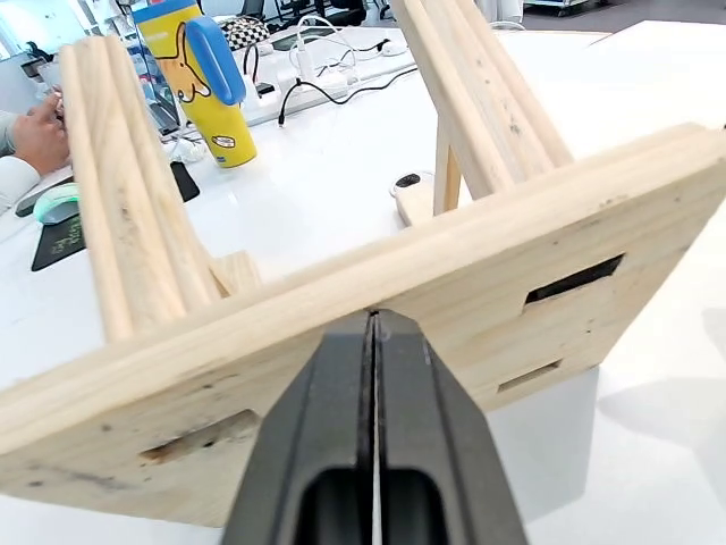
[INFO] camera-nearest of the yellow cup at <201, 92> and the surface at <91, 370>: The surface at <91, 370>
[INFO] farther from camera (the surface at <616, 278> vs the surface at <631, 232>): The surface at <616, 278>
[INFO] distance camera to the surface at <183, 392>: 10 centimeters
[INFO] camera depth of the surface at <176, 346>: 10 centimeters
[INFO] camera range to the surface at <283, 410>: 6 centimeters
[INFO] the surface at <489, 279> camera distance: 10 centimeters
